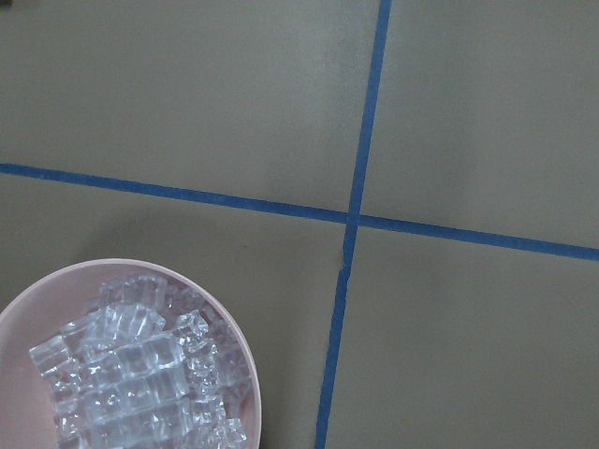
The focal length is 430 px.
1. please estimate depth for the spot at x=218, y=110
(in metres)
0.398 metres.
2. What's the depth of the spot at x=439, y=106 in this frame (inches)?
15.1 inches, roughly.
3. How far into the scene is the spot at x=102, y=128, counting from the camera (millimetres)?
I'd say 405 millimetres.
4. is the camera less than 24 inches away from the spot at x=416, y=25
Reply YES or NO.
YES
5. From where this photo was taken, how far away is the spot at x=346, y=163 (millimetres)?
Estimated at 386 millimetres.
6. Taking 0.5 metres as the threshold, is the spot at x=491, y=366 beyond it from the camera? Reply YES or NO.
NO
